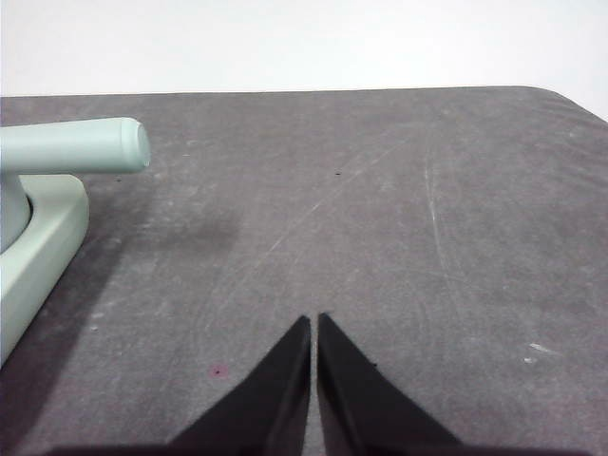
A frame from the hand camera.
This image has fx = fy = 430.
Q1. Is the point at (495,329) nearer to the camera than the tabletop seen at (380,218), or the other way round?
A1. The point at (495,329)

